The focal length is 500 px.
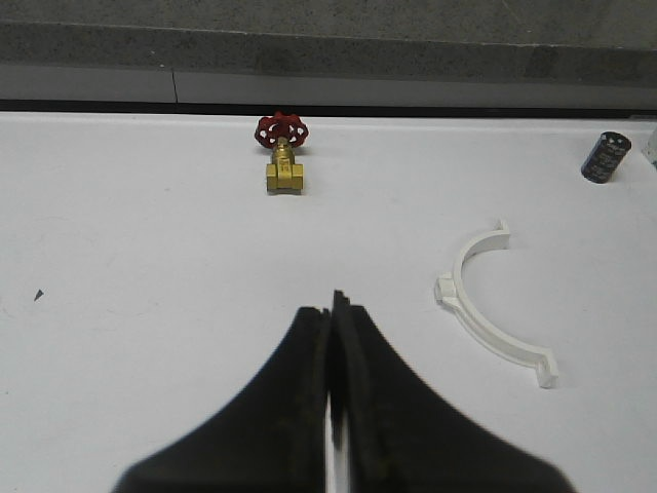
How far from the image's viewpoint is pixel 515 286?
42.4 centimetres

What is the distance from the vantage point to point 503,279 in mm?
427

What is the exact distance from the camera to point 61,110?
52.2 centimetres

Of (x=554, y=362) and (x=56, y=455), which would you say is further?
(x=554, y=362)

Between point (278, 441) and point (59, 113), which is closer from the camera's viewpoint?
point (278, 441)

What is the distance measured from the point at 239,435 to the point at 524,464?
0.119ft

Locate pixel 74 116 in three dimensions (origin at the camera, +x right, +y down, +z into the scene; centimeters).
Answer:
(-26.0, -10.9, 51.7)

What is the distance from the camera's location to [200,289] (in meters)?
0.39

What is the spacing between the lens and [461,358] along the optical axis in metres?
0.37

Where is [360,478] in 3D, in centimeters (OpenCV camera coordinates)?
(0.4, 3.4, 6.7)

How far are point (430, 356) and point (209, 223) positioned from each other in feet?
0.70

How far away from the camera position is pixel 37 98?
0.52m

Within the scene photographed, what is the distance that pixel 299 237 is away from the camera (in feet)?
1.43

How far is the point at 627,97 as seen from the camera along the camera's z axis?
0.60m

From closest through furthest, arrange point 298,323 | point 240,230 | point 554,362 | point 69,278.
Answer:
point 298,323, point 554,362, point 69,278, point 240,230

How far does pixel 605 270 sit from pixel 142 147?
1.455ft

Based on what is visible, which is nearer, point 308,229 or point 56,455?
point 56,455

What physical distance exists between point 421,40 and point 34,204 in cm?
38.5

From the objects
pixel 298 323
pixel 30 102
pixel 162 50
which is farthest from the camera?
pixel 30 102

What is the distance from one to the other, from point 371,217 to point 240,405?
0.39 m

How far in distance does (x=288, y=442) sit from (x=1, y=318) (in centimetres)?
37.1

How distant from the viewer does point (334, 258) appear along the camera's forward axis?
0.43 metres

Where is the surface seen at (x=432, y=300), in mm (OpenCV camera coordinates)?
(83, 62, 406)
